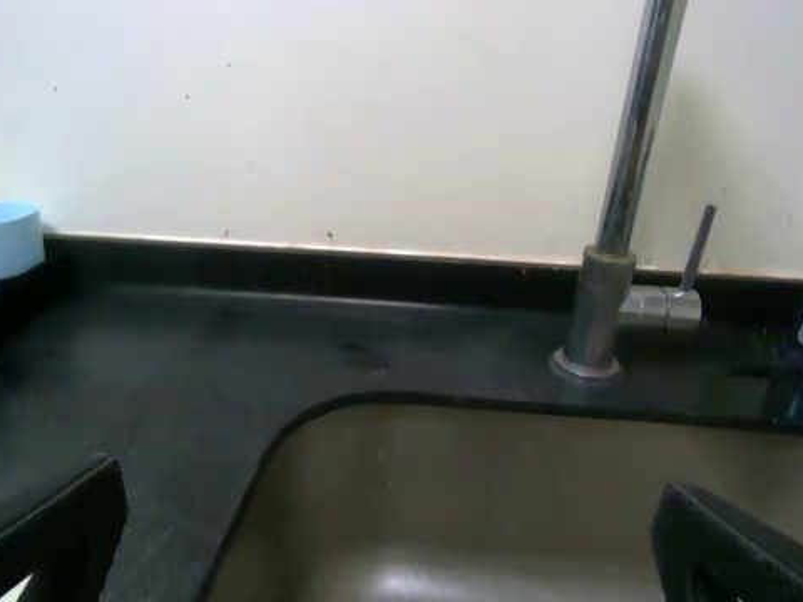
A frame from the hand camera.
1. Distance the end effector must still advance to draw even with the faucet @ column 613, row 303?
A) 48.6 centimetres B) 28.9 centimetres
B)
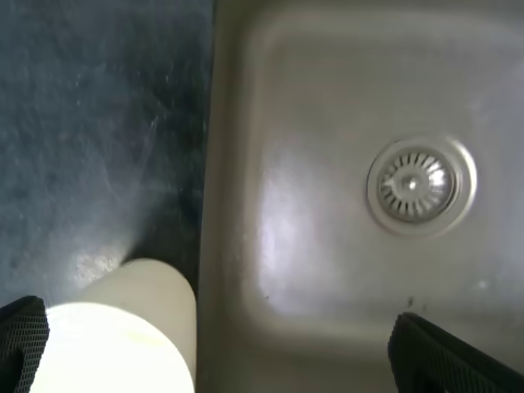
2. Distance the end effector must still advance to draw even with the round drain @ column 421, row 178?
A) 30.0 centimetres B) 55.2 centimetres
A)
